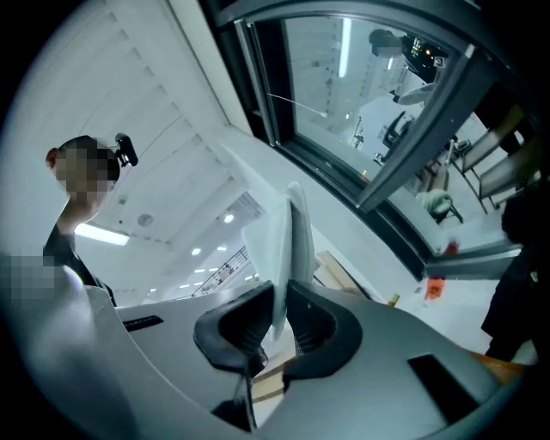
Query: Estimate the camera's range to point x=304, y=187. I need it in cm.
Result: The camera is 86.7 cm from point x=304, y=187.
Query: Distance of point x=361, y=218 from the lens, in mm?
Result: Point x=361, y=218 sits about 736 mm away.
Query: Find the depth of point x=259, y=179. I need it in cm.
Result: It's 106.1 cm away.
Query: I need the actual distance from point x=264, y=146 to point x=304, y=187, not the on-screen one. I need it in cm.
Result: Roughly 54.1 cm.
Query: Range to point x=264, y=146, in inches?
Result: Roughly 40.8 in from the viewpoint.
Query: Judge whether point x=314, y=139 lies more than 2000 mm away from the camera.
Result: No.
